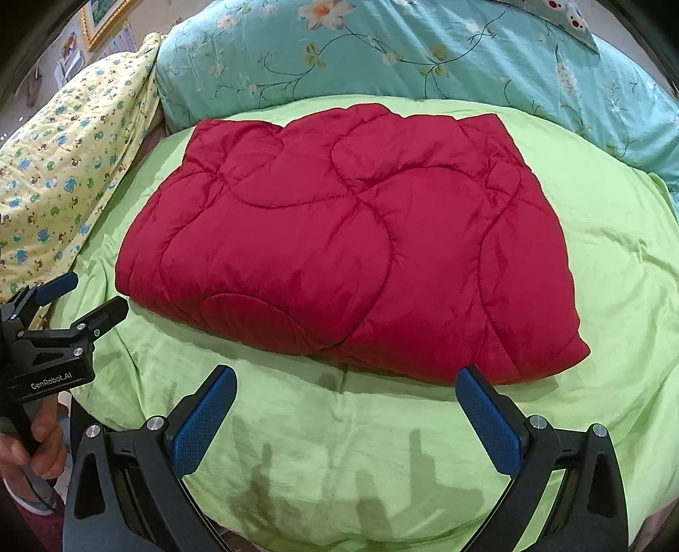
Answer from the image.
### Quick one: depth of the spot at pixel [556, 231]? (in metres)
0.155 metres

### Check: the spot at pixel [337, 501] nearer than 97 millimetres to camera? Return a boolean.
false

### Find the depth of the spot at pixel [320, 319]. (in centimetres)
16.3 centimetres

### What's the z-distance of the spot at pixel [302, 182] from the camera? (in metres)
0.206 metres

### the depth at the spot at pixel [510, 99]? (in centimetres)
36.2 centimetres

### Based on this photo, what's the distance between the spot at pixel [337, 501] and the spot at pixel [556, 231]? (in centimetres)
27.0 centimetres

